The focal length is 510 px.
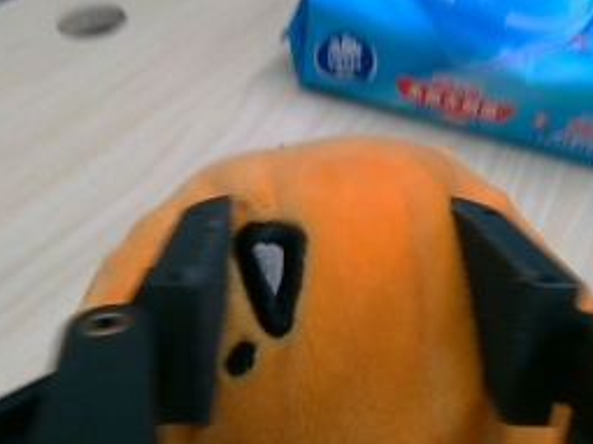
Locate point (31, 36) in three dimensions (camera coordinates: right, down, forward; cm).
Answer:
(-18.8, -13.2, 34.8)

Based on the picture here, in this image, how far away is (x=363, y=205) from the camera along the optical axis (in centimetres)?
10.1

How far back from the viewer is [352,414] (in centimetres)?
8.7

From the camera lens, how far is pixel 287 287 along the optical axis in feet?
0.302

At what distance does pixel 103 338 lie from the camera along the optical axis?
6.2 cm

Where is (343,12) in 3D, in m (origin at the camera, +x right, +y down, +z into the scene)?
(0.024, -0.109, 0.257)

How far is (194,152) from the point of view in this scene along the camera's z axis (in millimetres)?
270

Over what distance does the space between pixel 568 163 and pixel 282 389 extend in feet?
0.776

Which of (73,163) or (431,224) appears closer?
(431,224)

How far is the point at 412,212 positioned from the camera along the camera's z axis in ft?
0.331

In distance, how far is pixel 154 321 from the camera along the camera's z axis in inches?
2.75

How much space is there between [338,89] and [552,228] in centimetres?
13.5

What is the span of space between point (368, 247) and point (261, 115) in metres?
0.209

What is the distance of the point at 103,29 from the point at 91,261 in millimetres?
208

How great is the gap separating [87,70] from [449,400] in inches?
12.24

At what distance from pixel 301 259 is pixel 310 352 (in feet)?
0.055

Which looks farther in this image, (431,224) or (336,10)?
(336,10)

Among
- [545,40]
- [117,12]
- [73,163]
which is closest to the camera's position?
[545,40]

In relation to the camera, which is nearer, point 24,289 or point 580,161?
point 24,289

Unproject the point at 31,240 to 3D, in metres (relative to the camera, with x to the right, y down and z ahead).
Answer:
(-0.123, 0.009, 0.232)

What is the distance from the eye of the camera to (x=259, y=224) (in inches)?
3.88

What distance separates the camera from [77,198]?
0.249 metres

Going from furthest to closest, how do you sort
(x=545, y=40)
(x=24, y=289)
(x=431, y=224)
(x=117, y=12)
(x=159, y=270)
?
(x=117, y=12)
(x=545, y=40)
(x=24, y=289)
(x=431, y=224)
(x=159, y=270)
